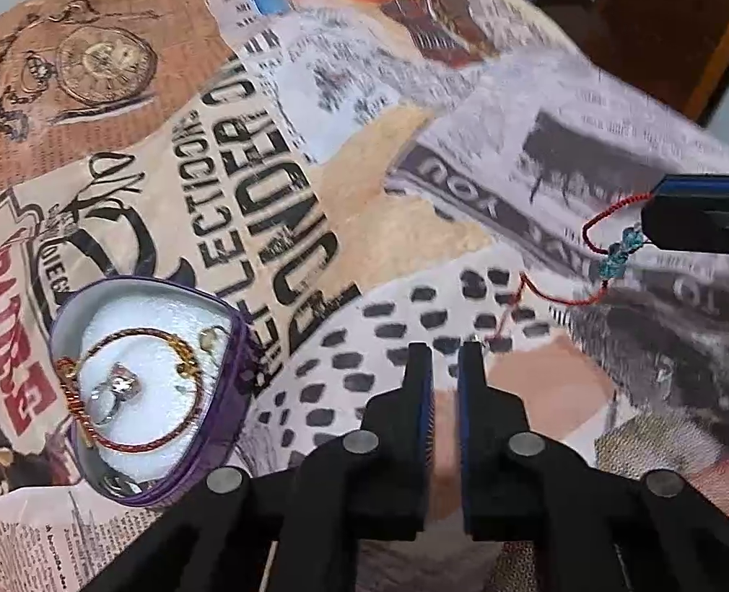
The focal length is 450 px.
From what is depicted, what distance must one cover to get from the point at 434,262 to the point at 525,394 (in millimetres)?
65

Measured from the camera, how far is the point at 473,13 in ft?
1.471

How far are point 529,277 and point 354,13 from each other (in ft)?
1.170

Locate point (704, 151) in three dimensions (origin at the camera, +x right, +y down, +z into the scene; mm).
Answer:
(250, -104, 245)

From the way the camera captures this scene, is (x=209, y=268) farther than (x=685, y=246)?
Yes

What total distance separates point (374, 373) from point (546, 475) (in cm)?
9.1

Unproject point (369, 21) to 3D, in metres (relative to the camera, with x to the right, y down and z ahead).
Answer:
(-0.005, -0.269, 0.379)

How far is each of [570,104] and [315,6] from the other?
38.6 cm

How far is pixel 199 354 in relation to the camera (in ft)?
0.587

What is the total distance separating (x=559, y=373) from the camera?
0.153 meters

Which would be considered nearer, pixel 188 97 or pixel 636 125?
pixel 636 125

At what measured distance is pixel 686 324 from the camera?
0.516 ft

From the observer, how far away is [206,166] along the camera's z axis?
25.4 centimetres

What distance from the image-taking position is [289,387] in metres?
0.171

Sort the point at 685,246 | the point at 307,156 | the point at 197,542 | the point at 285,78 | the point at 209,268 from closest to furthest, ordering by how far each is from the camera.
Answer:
1. the point at 197,542
2. the point at 685,246
3. the point at 209,268
4. the point at 307,156
5. the point at 285,78

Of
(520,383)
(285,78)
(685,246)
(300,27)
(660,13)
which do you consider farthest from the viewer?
(660,13)

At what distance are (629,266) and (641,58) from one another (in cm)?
195.8

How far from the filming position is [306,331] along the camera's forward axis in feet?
0.595

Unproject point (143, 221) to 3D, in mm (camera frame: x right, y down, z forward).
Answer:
(-129, -39, 231)

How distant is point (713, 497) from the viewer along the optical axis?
108mm

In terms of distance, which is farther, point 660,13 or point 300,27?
point 660,13

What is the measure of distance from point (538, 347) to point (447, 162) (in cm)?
10.5

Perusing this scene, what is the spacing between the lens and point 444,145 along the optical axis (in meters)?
0.219
